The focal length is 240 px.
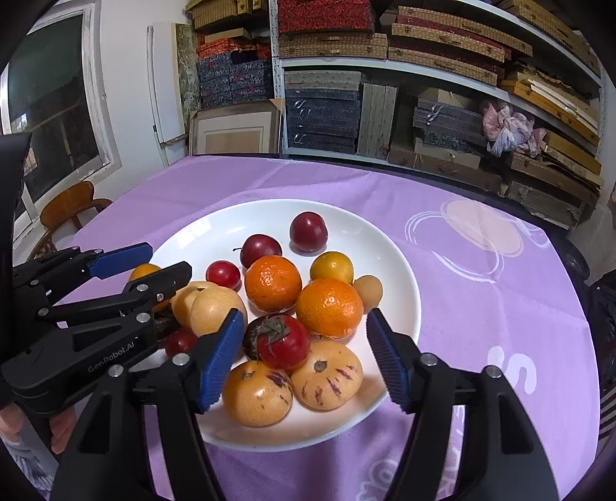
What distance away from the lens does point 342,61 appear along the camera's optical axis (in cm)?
82.6

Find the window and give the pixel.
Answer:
(58, 116)

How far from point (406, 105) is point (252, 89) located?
861mm

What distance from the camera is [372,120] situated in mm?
1004

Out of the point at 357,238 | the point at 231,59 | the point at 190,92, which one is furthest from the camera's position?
the point at 190,92

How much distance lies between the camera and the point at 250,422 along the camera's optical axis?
0.106 meters

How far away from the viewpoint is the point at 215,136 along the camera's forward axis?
1199mm

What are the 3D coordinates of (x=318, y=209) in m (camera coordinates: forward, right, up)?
(0.269, 0.016, 0.051)

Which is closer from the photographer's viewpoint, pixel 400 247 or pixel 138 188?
pixel 400 247

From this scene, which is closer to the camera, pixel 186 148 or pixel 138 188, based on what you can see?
pixel 138 188

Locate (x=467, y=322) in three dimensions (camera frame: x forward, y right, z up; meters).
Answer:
(0.182, 0.158, -0.067)

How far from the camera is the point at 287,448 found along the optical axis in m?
0.095

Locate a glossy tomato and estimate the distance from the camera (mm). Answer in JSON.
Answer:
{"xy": [283, 343], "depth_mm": 119}

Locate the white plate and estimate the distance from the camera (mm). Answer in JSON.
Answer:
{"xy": [400, 270], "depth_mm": 196}

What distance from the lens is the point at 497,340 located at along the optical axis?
0.528ft

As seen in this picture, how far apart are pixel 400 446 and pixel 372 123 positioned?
122.1 centimetres

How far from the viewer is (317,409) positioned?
0.123 meters

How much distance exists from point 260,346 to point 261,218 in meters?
0.182

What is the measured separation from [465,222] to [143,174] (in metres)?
1.507

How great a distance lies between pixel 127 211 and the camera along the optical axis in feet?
1.248
